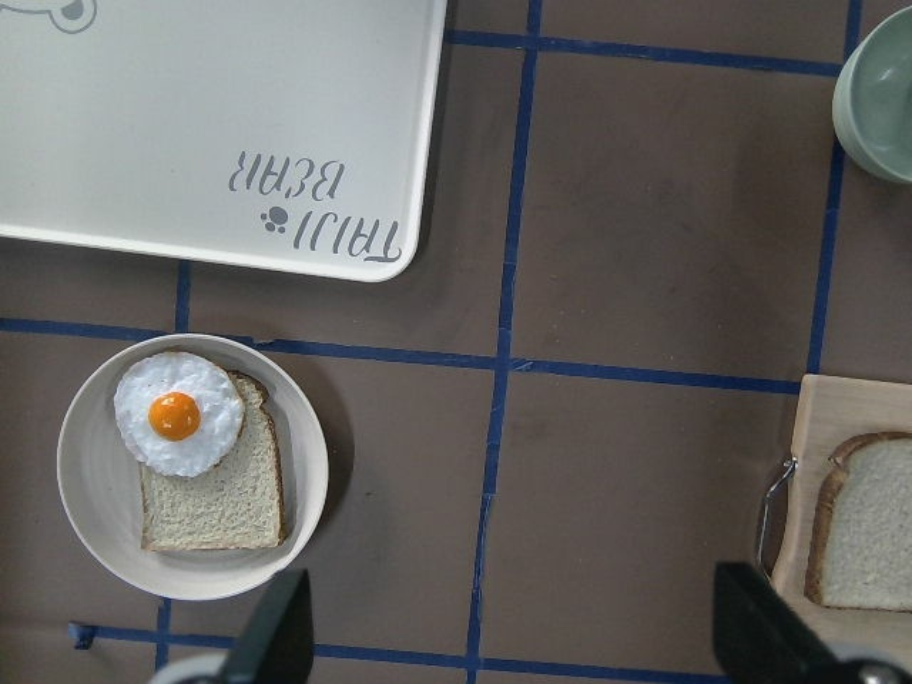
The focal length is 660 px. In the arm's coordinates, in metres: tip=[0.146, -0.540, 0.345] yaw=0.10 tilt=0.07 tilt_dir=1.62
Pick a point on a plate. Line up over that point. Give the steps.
Plate: at (96, 469)
Where the gripper would land: (475, 409)
Gap right in the image ≈ -0.287 m
Gap up in the image ≈ -0.040 m
Image right, in the arm's axes = (cos(yaw), sin(yaw)) = (cos(0.10), sin(0.10)) = (0.995, 0.100)
Image up, in the arm's axes = (-sin(yaw), cos(yaw)) = (-0.100, 0.995)
Move = gap right · image right + gap up · image up = -0.287 · (0.995, 0.100) + (-0.040) · (-0.100, 0.995) = (-0.282, -0.069) m
Target = tip + move = (0.146, -0.540) + (-0.282, -0.069) = (-0.136, -0.609) m
Length of the move = √((-0.282)² + (-0.069)²) = 0.290 m
Lined up before moving (within 0.02 m)? 0.290 ≥ 0.02, so no
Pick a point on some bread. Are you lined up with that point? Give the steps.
Bread: at (859, 562)
Where the gripper would land: (475, 409)
Gap right in the image ≈ 0.284 m
Gap up in the image ≈ -0.117 m
Image right, in the arm's axes = (cos(yaw), sin(yaw)) = (cos(0.10), sin(0.10)) = (0.995, 0.100)
Image up, in the arm's axes = (-sin(yaw), cos(yaw)) = (-0.100, 0.995)
Move = gap right · image right + gap up · image up = 0.284 · (0.995, 0.100) + (-0.117) · (-0.100, 0.995) = (0.294, -0.088) m
Target = tip + move = (0.146, -0.540) + (0.294, -0.088) = (0.440, -0.628) m
Length of the move = √(0.294² + (-0.088)²) = 0.307 m
Lined up (within 0.02 m)? 0.307 ≥ 0.02, so no
